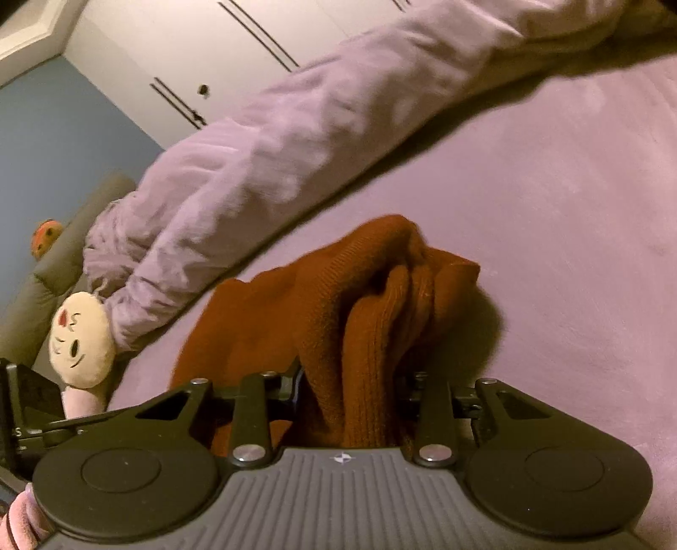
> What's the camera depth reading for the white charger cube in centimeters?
I don't see a white charger cube.
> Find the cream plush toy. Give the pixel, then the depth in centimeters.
80,338, 60.7 centimetres
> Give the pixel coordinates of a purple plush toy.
I don't see the purple plush toy anywhere in the frame.
